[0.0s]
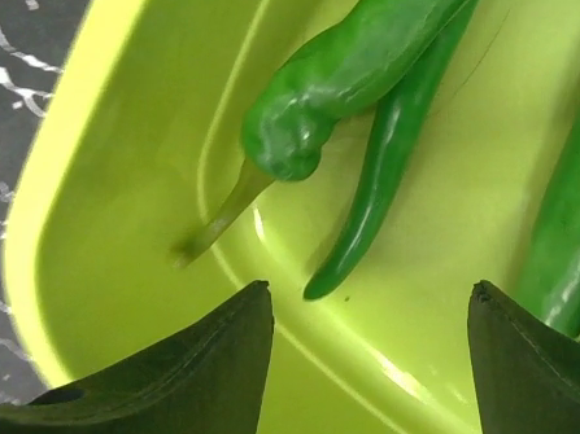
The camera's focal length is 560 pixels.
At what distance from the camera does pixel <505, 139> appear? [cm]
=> 16.6
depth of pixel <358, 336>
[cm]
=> 21.8
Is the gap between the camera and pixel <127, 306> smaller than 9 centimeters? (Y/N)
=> N
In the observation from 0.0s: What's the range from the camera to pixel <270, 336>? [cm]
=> 14.5
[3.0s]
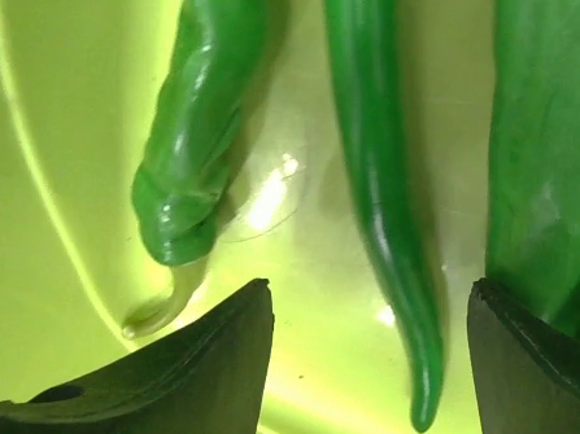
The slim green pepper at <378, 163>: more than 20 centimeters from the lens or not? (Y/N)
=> N
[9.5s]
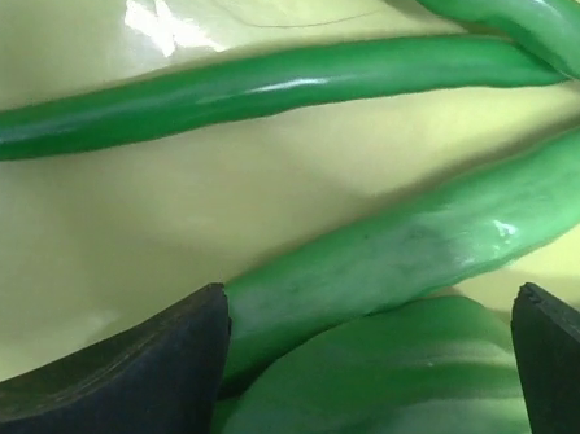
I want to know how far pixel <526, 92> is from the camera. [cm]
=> 18.7
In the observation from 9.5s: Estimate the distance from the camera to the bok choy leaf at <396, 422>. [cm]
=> 12.5
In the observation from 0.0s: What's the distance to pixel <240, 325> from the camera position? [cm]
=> 11.5
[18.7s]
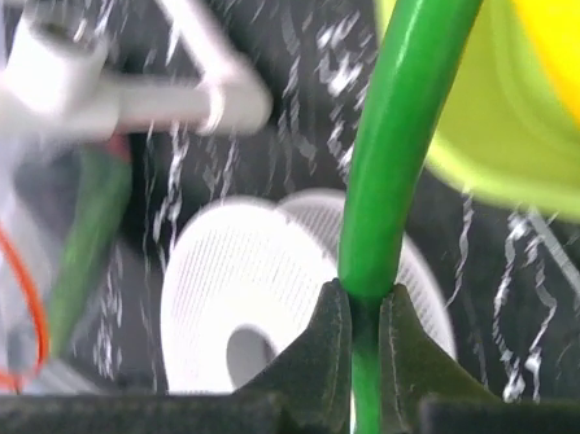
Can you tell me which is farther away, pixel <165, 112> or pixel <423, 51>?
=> pixel <165, 112>
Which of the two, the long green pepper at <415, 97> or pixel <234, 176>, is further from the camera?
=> pixel <234, 176>
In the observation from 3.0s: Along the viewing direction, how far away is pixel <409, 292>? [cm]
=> 15.3
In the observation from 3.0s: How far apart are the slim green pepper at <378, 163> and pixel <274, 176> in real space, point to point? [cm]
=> 4.0
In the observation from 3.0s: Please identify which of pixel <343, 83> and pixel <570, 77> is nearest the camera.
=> pixel <570, 77>
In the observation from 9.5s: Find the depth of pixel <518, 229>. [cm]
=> 16.9
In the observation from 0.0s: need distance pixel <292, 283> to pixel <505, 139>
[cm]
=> 9.3
